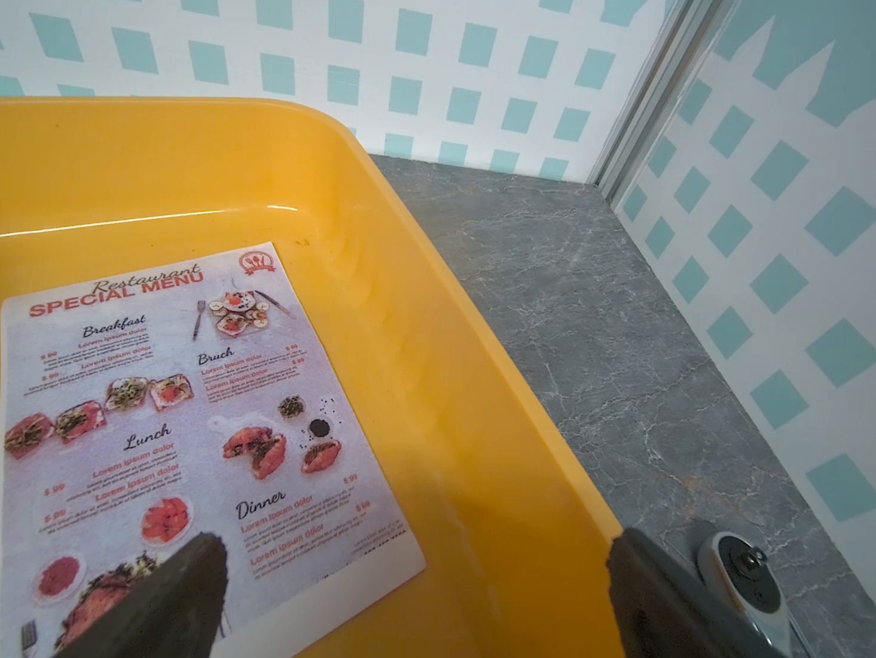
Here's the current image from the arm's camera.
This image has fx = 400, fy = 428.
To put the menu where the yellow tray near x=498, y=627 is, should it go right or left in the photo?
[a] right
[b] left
a
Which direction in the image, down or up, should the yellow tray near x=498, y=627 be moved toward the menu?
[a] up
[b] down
a
